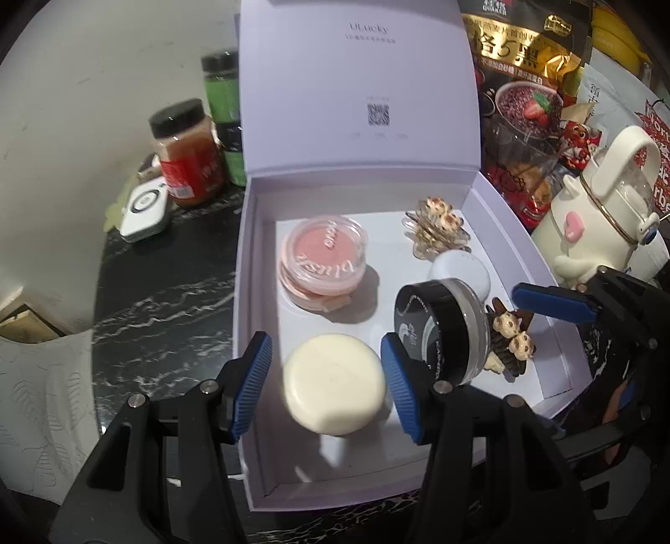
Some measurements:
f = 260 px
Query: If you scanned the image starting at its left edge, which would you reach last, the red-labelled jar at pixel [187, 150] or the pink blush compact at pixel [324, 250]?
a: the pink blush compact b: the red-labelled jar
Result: a
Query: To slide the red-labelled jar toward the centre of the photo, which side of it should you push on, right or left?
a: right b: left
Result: b
